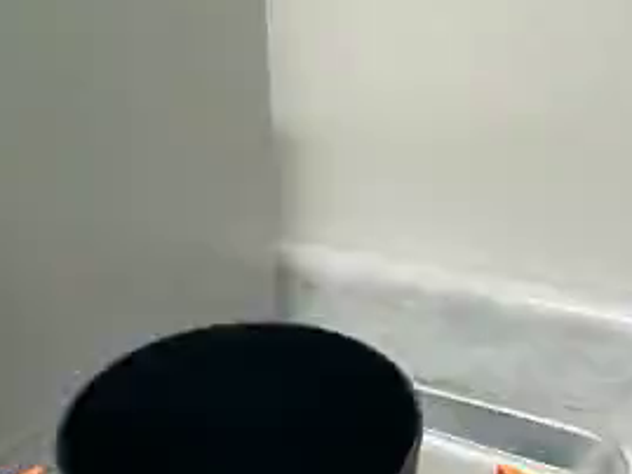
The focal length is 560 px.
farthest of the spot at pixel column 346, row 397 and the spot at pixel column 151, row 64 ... spot at pixel column 151, row 64
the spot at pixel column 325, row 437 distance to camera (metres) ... 0.17
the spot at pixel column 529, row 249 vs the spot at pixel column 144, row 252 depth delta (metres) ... 0.10
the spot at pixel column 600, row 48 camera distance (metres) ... 0.34
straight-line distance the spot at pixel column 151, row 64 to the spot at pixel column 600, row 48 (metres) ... 0.24
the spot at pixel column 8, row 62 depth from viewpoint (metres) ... 0.21
